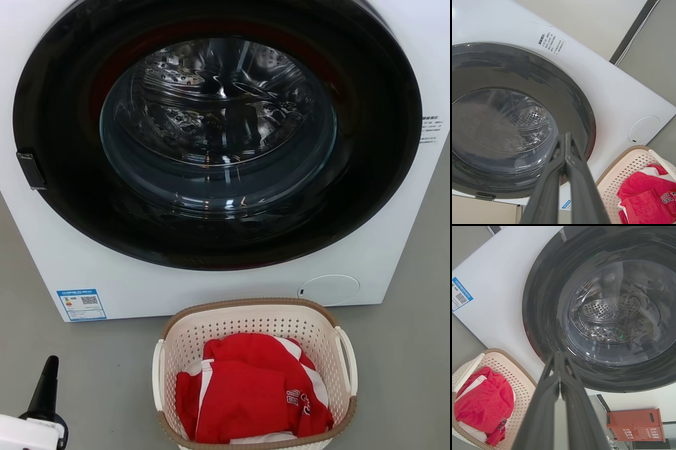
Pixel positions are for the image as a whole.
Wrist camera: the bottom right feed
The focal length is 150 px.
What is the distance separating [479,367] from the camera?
0.465 meters

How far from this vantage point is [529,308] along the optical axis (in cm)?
36.5

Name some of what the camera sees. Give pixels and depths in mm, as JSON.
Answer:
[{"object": "orange-red box", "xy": [636, 425], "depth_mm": 1151}]

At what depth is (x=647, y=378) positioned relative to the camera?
442 millimetres

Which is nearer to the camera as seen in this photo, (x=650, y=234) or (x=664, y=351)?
(x=650, y=234)

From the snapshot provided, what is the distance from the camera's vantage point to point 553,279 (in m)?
0.316

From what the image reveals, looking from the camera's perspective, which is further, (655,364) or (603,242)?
(655,364)

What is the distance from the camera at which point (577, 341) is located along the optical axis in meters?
0.446

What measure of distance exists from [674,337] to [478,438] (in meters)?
0.562

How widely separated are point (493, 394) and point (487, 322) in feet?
0.707

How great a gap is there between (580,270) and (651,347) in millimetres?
287

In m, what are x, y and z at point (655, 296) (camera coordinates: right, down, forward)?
(0.206, -0.095, 0.341)

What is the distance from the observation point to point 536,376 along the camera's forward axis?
59.6 centimetres

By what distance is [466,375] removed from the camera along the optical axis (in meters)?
0.323

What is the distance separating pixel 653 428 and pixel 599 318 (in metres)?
1.153

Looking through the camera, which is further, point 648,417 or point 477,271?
point 648,417

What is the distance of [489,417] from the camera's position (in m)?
0.413

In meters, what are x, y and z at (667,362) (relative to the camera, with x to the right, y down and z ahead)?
(0.277, 0.066, 0.409)
